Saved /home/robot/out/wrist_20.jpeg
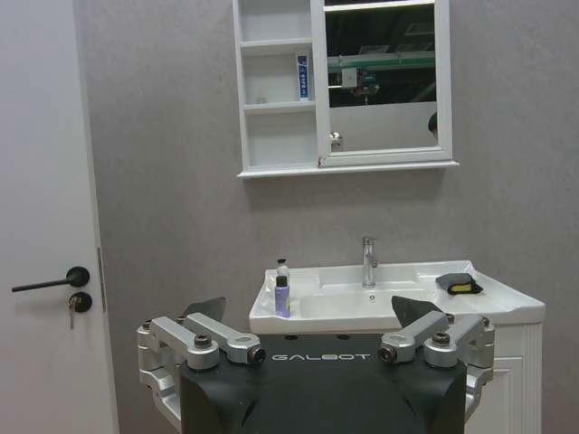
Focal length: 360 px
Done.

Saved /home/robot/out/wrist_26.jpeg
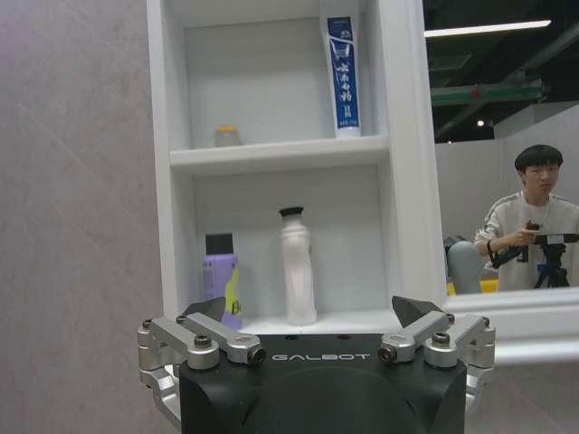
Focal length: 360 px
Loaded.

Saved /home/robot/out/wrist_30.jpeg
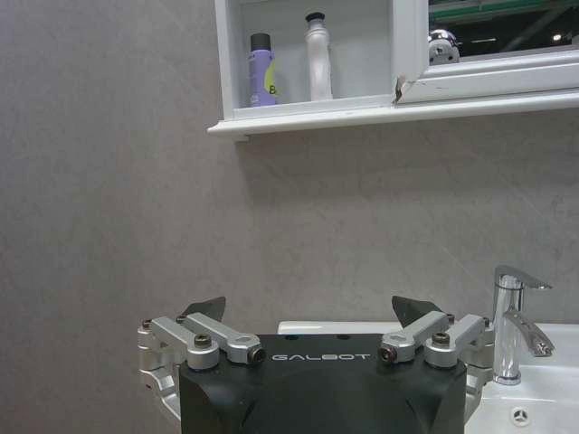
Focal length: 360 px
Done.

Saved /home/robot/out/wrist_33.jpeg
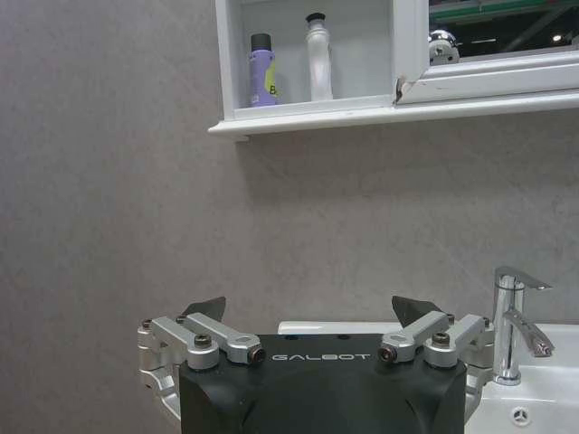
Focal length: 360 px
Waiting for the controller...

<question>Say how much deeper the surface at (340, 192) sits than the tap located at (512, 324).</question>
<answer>Approx. 0.4 ft</answer>
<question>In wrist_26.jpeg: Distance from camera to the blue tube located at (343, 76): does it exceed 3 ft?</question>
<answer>No</answer>
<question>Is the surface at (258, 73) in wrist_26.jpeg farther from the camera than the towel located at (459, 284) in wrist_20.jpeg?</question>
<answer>No</answer>
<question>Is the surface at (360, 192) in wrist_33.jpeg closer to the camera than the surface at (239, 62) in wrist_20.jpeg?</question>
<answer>Yes</answer>
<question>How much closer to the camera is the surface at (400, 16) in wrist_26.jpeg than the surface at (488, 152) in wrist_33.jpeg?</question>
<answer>0.7 ft</answer>
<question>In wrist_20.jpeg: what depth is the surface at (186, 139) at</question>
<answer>Approx. 4.6 ft</answer>
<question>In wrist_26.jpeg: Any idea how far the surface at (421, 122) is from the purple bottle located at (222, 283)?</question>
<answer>Approx. 1.0 ft</answer>
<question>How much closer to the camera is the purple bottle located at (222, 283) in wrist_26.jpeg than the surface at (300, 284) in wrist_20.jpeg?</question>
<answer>3.0 ft</answer>
